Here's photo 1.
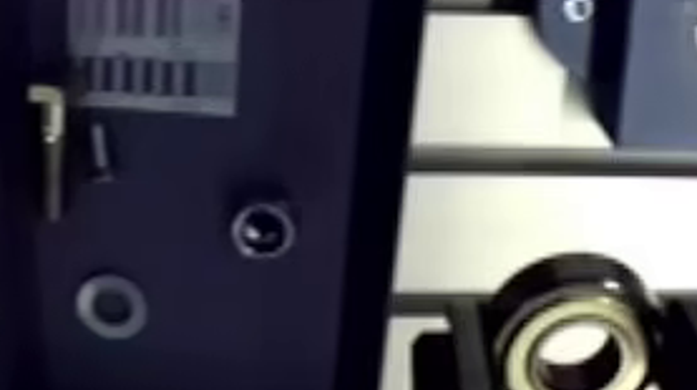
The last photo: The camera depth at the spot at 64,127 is 271 millimeters.
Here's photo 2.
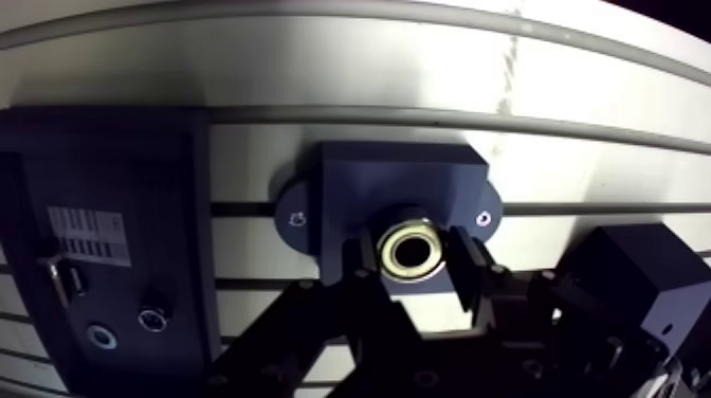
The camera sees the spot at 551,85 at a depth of 180 millimeters.
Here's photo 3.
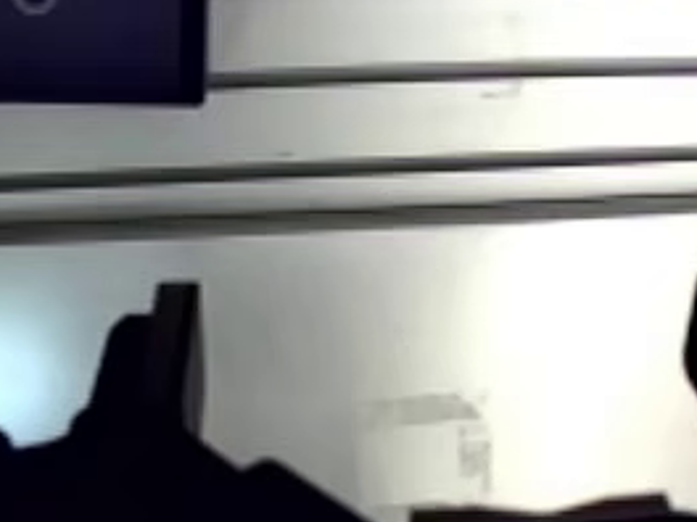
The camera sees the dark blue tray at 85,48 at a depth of 485 millimeters.
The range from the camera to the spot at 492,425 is 593 millimeters.
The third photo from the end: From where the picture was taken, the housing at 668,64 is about 253 millimeters away.
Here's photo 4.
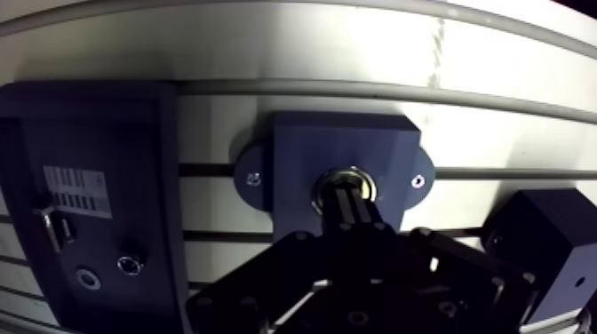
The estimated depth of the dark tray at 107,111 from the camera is 147 millimeters.
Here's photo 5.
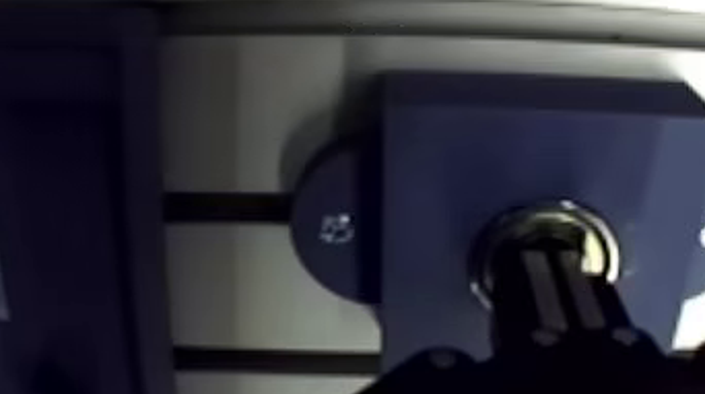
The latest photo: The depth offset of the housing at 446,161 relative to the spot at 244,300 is -47 millimeters.
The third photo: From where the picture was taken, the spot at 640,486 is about 623 millimeters away.
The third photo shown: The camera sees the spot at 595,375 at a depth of 583 millimeters.
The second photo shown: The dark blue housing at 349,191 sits 176 millimeters from the camera.
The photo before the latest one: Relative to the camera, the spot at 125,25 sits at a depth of 156 millimeters.
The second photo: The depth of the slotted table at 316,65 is 170 millimeters.
